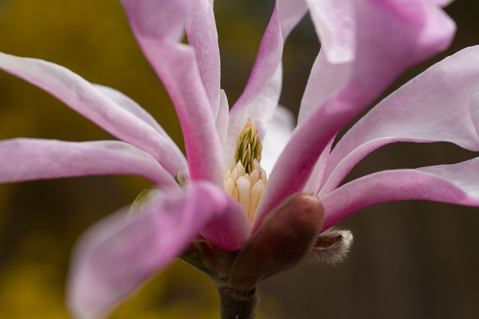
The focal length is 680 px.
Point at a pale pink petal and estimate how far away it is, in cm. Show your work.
Pixel: (255, 113)
Opposite edges: (223, 165), (282, 67)
Apparent size = √((282 − 223)² + (165 − 67)²) = 114 px
Actual size ≈ 2.4 cm
Depth = focal length × actual size ÷ apparent size = 680 × 2.4 ÷ 114 = 14.3 cm
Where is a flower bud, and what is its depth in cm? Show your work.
Pixel: (278, 241)
Opposite edges: (232, 288), (318, 199)
Apparent size = √((318 − 232)² + (288 − 199)²) = 124 px
Actual size ≈ 1.9 cm
Depth = focal length × actual size ÷ apparent size = 680 × 1.9 ÷ 124 = 10.4 cm
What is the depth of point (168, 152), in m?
0.116
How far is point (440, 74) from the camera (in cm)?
11.9
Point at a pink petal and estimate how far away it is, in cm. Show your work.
Pixel: (263, 62)
Opposite edges: (245, 119), (277, 7)
Apparent size = √((277 − 245)² + (119 − 7)²) = 116 px
Actual size ≈ 2.2 cm
Depth = focal length × actual size ÷ apparent size = 680 × 2.2 ÷ 116 = 12.9 cm
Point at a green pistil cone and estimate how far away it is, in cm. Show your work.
Pixel: (248, 146)
Opposite edges: (247, 173), (249, 119)
Apparent size = √((249 − 247)² + (173 − 119)²) = 54 px
Actual size ≈ 1.0 cm
Depth = focal length × actual size ÷ apparent size = 680 × 1.0 ÷ 54 = 12.6 cm
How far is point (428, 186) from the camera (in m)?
0.105
